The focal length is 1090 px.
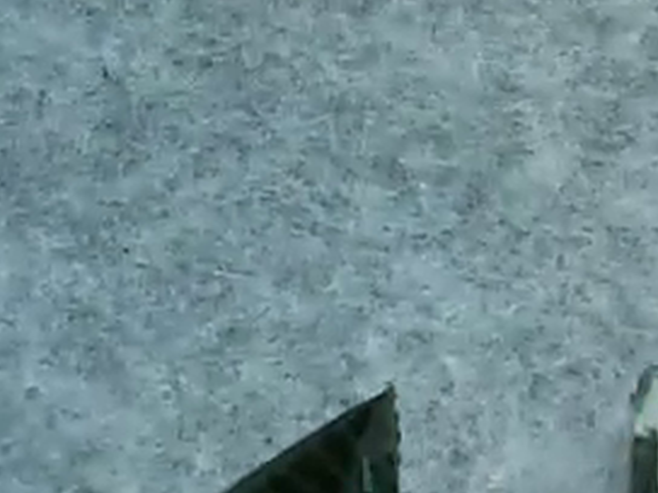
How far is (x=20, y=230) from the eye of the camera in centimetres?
17.0

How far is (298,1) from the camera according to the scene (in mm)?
168

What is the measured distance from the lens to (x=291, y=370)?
164mm

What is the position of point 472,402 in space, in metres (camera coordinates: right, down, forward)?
(0.021, 0.023, 0.160)

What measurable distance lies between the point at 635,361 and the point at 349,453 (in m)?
0.059

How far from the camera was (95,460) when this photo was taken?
167 mm

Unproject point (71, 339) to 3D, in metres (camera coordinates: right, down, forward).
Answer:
(-0.038, 0.014, 0.168)

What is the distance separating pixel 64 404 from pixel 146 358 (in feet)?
0.045

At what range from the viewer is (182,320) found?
0.166m

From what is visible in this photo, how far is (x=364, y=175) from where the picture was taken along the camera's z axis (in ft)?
0.541

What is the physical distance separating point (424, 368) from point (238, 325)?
29 mm

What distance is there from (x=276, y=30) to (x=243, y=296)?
40 millimetres

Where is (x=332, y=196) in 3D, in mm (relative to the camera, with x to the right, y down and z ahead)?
(1, -7, 165)

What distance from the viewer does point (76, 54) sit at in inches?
6.73

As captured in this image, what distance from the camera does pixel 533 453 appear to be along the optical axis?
15.9 centimetres

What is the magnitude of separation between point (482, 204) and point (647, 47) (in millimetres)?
34

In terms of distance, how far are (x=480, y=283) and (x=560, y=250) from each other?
13 millimetres

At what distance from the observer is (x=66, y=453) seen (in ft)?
0.549
